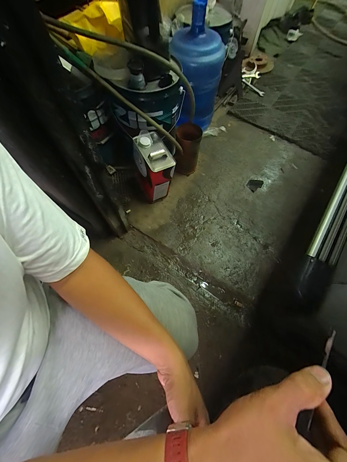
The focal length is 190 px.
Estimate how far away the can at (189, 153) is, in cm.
91.9
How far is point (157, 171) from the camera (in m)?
0.78
